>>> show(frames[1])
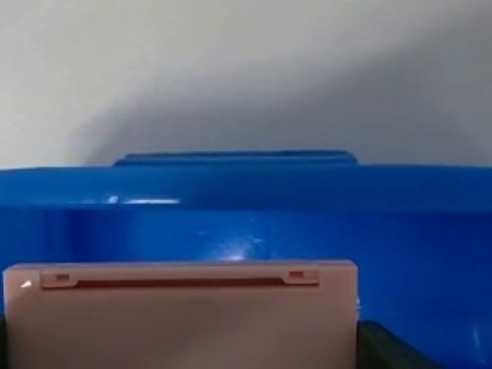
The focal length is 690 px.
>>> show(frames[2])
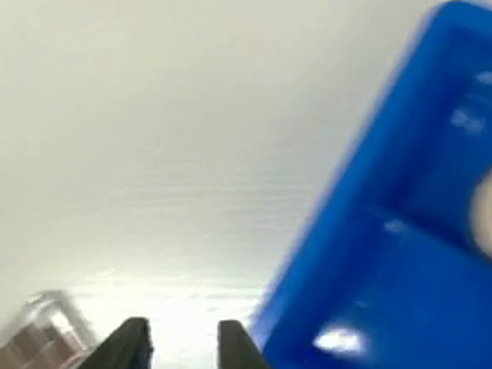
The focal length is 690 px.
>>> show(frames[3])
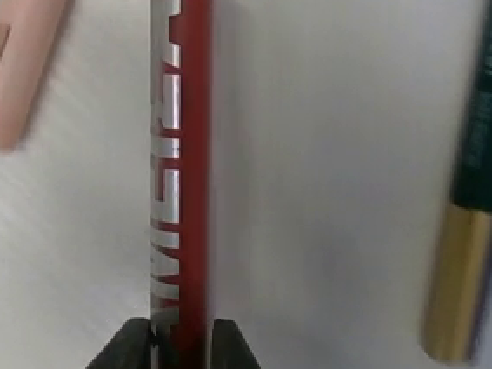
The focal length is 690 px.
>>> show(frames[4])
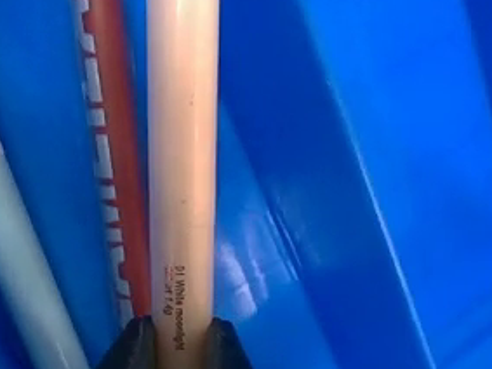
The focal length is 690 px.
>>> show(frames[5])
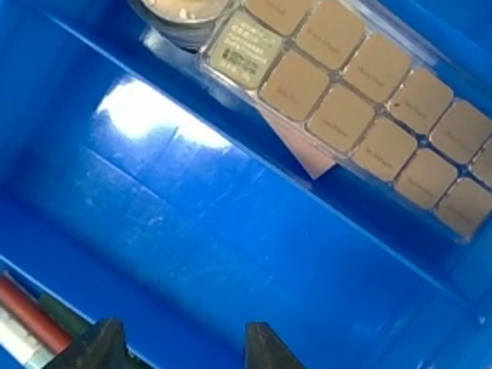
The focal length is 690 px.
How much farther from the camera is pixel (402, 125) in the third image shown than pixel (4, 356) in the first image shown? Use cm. 2.8
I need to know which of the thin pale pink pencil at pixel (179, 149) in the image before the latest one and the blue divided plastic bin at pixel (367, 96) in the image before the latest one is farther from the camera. blue divided plastic bin
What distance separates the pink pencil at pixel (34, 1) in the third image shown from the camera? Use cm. 14.5
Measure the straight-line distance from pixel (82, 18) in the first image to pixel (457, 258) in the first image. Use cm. 17.8
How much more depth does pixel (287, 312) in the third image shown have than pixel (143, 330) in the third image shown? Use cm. 3.8
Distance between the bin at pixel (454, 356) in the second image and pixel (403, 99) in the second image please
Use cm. 13.8
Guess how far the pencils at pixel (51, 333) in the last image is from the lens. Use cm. 29.0
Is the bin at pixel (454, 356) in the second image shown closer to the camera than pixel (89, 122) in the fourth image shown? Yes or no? no
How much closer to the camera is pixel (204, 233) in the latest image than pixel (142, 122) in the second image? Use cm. 12.0
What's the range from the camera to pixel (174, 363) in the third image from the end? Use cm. 13.2
